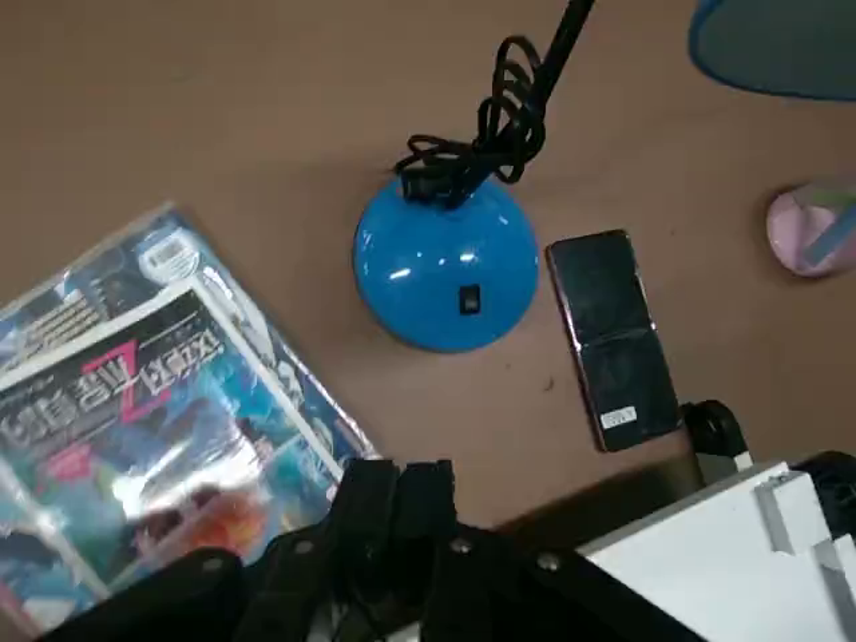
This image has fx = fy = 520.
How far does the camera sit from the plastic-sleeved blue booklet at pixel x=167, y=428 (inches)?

The camera is 12.1 inches from the plastic-sleeved blue booklet at pixel x=167, y=428.

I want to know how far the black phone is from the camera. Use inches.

It's about 15.9 inches away.

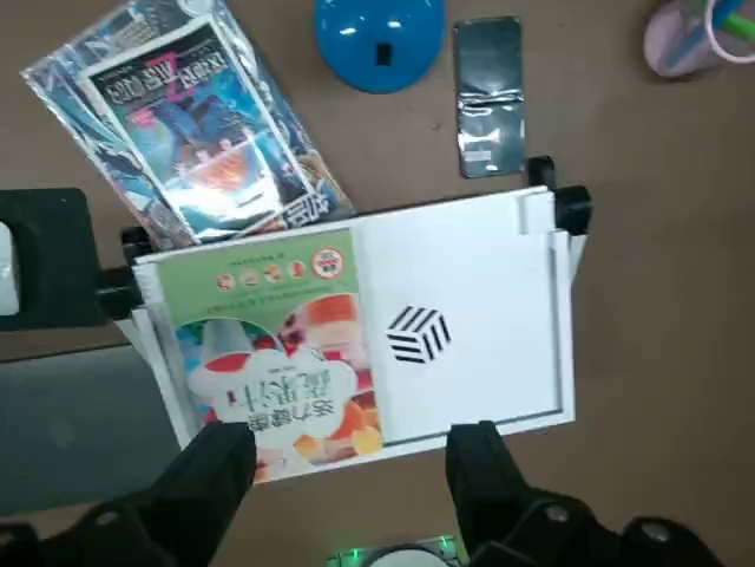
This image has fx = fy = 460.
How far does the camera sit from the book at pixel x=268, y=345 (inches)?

The camera is 17.4 inches from the book at pixel x=268, y=345.

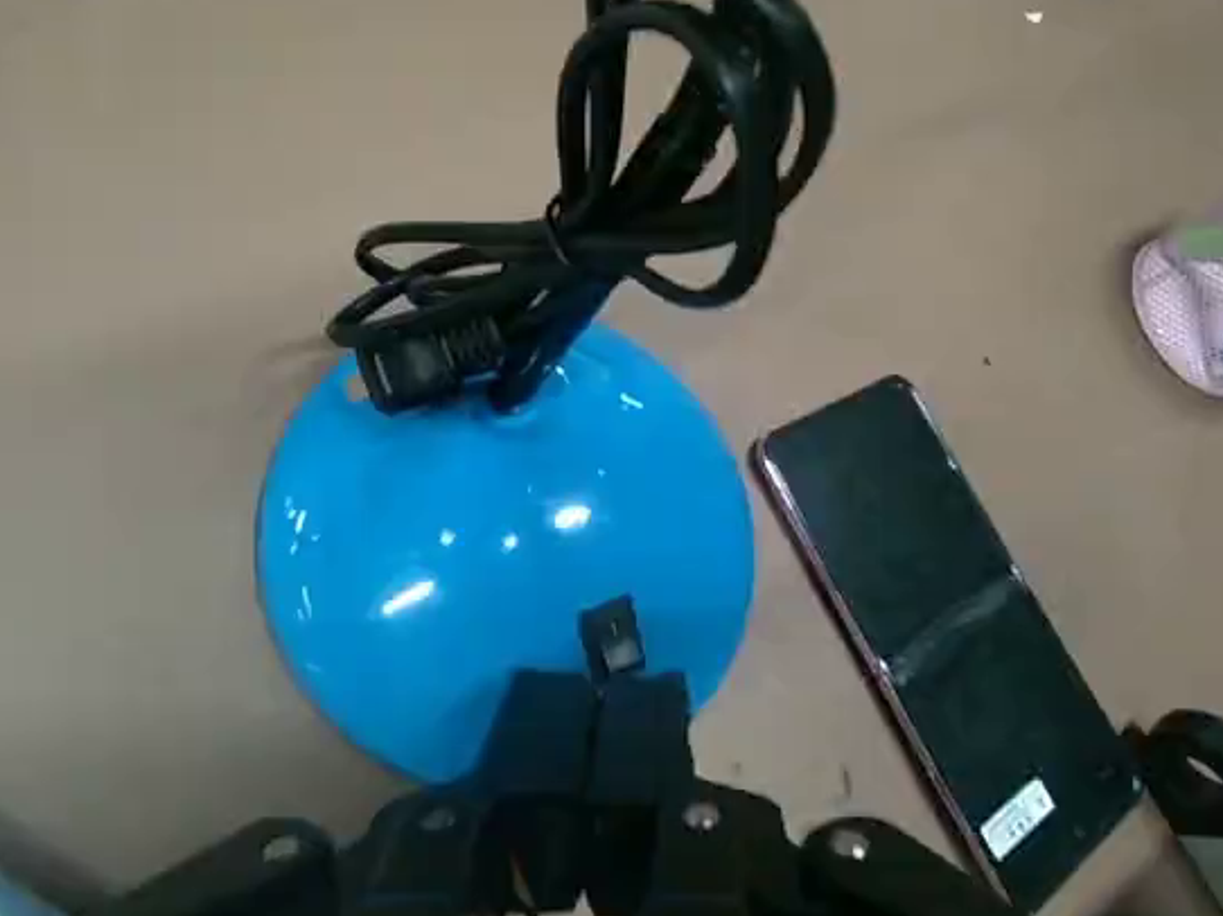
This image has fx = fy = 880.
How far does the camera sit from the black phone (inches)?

The camera is 11.1 inches from the black phone.

